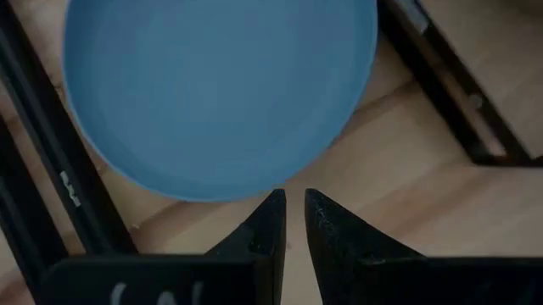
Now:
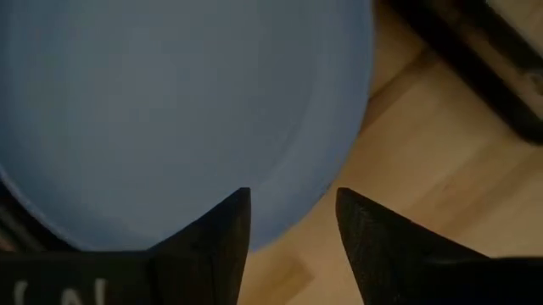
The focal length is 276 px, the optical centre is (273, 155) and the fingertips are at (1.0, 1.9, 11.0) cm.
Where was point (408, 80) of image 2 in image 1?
[393, 100]
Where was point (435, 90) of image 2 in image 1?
[412, 111]
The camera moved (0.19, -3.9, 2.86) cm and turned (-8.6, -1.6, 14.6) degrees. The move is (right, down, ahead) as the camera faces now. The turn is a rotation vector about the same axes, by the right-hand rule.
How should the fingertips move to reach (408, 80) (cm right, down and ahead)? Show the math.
In image 1: (393, 100)
Lens distortion: small
Corrected for the turn = (393, 100) rotated by (8.6, 1.6, -14.6) degrees = (384, 23)
Parallax in y = 23 - 80 = -57 px
Pixels from centre = 23 - 155 = -132 px
Depth = (focal length · move down - pixels from centre · move ahead) / parallax = (276 · (-3.9) - (-132) · 2.86) / (-57) = (-1076.4 - (-377.52)) / (-57) = -698.88 / (-57) = 12.3 cm
Right of the camera = (x - centre x) · depth / focal length = (408 - 273) · 12.3 / 276 = 6.0 cm
Down from the camera = (y - centre y) · depth / focal length = (80 - 155) · 12.3 / 276 = -3.3 cm
Offset = (right, down, depth) - fingertips = (6.0, -3.3, 12.3) - (1.0, 1.9, 11.0) = (5.0, -5.2, 1.3) cm
Is that point where the fingertips would close? no
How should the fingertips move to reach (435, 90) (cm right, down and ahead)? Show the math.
In image 1: (412, 111)
Lens distortion: small
Corrected for the turn = (412, 111) rotated by (8.6, 1.6, -14.6) degrees = (406, 29)
Parallax in y = 29 - 90 = -61 px
Pixels from centre = 29 - 155 = -126 px
Depth = (focal length · move down - pixels from centre · move ahead) / parallax = (276 · (-3.9) - (-126) · 2.86) / (-61) = (-1076.4 - (-360.36)) / (-61) = -716.04 / (-61) = 11.7 cm
Right of the camera = (x - centre x) · depth / focal length = (435 - 273) · 11.7 / 276 = 6.9 cm
Down from the camera = (y - centre y) · depth / focal length = (90 - 155) · 11.7 / 276 = -2.8 cm
Offset = (right, down, depth) - fingertips = (6.9, -2.8, 11.7) - (1.0, 1.9, 11.0) = (5.9, -4.7, 0.7) cm
Is that point where the fingertips would close? no
